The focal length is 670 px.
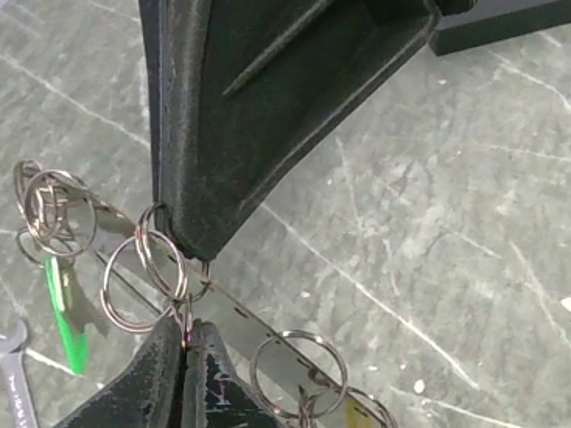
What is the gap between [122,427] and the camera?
0.274ft

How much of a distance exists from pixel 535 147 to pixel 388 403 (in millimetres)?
227

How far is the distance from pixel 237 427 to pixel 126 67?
0.587m

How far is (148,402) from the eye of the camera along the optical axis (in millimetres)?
92

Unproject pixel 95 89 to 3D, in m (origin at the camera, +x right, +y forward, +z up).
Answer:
(-0.177, 0.616, 0.115)

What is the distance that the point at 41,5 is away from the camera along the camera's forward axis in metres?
0.725

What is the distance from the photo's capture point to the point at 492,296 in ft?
1.409

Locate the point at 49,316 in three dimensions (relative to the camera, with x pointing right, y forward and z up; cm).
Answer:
(-16.8, 45.8, -7.3)

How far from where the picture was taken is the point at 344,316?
432 millimetres

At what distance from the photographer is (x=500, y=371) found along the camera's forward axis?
398 mm

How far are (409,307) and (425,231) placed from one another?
62 mm

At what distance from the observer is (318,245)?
47.1cm

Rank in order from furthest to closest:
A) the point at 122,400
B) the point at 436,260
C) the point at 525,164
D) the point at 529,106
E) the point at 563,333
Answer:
the point at 529,106, the point at 525,164, the point at 436,260, the point at 563,333, the point at 122,400

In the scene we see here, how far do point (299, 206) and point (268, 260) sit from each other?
0.052 m

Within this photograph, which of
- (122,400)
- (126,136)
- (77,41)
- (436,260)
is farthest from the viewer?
(77,41)

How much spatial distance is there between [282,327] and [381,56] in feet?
0.953

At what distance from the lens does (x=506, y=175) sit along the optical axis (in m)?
0.490

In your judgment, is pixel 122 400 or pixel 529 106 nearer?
pixel 122 400

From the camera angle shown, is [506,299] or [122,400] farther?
[506,299]

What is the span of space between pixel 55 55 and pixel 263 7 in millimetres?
569

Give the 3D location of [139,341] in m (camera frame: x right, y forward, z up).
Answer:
(-0.098, 0.439, -0.085)

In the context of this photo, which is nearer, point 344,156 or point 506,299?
point 506,299

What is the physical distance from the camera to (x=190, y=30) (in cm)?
14.1
